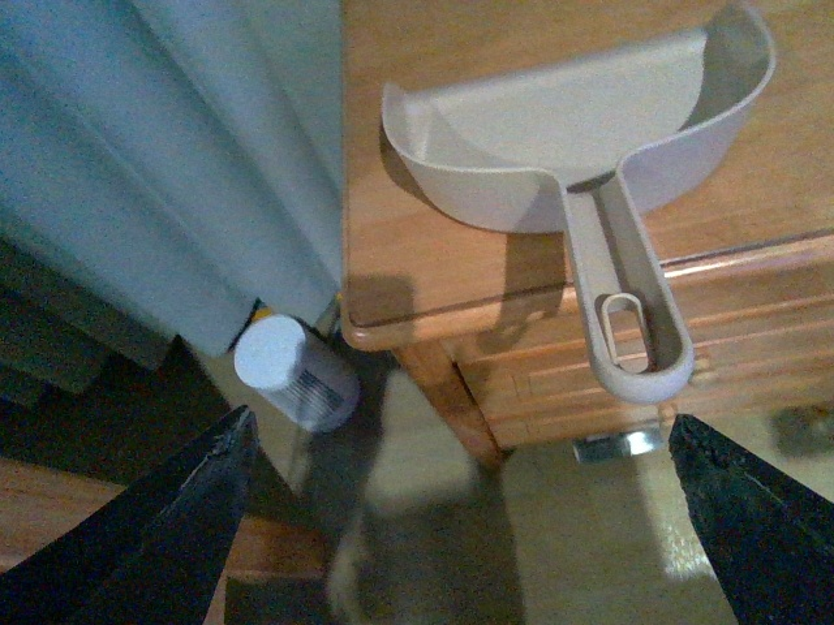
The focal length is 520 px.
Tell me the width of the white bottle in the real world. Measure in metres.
0.121
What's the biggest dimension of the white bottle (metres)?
0.214
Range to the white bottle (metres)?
0.709
